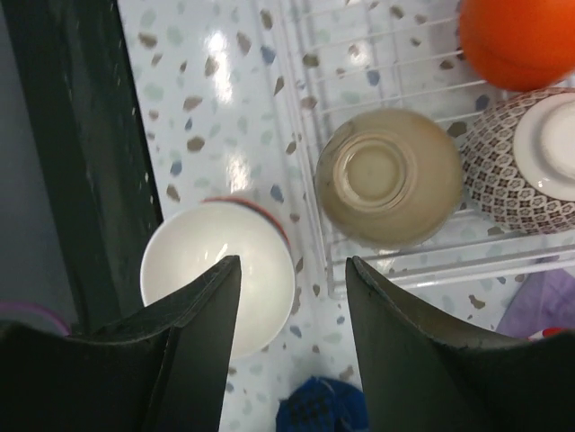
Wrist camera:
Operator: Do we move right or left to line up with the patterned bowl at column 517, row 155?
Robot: right
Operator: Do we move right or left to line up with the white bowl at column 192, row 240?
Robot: left
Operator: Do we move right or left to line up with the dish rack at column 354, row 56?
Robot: right
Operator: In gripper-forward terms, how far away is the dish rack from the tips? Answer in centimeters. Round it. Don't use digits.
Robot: twenty-five centimetres
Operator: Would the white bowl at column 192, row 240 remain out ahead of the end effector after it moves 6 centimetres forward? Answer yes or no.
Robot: yes
